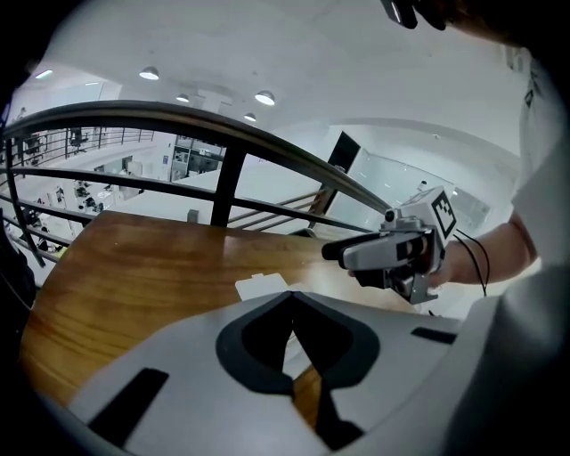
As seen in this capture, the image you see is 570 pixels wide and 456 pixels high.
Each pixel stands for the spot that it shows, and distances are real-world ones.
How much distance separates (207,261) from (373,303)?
46.3 cm

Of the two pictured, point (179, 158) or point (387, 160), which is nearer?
point (387, 160)

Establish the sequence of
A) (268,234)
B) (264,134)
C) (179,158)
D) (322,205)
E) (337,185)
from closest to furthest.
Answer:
(264,134)
(268,234)
(337,185)
(322,205)
(179,158)

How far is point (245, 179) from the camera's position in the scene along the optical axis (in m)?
1.832

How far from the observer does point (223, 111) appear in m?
3.795

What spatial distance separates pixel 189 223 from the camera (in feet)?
1.036

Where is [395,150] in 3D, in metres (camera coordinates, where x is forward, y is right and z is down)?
(2.691, 2.903, -2.094)

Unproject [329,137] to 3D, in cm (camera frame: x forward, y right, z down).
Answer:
(274.4, 99.8, -215.0)

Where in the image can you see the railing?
[226,187]

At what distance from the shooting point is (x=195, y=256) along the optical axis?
24.6 centimetres

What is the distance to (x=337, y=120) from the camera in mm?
2169

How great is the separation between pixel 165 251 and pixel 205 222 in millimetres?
1897

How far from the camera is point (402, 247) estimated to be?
0.409 feet

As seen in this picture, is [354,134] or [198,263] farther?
[354,134]

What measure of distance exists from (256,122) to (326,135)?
3.248 m

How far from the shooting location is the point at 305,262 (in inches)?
15.26

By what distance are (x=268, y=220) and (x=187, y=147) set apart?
18.234ft

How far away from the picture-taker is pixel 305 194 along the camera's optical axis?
2320 mm
